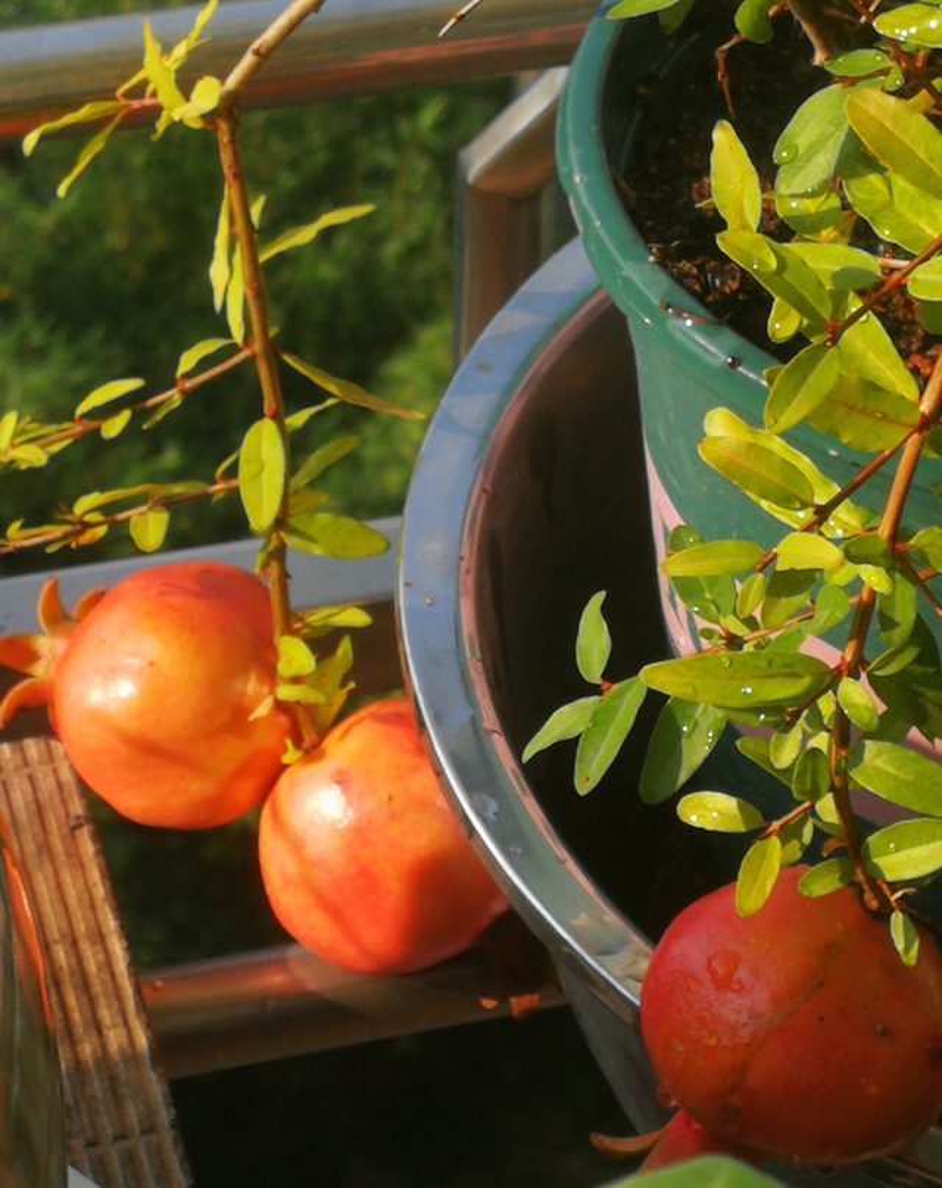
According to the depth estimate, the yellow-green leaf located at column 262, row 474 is 57 cm from the camera.
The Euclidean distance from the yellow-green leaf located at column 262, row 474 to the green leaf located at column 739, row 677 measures 17 cm.
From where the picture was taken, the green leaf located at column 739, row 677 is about 45 cm away.
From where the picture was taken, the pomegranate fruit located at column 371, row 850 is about 63 cm away.
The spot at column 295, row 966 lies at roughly 66 cm from the camera.
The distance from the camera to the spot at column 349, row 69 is 76 cm.
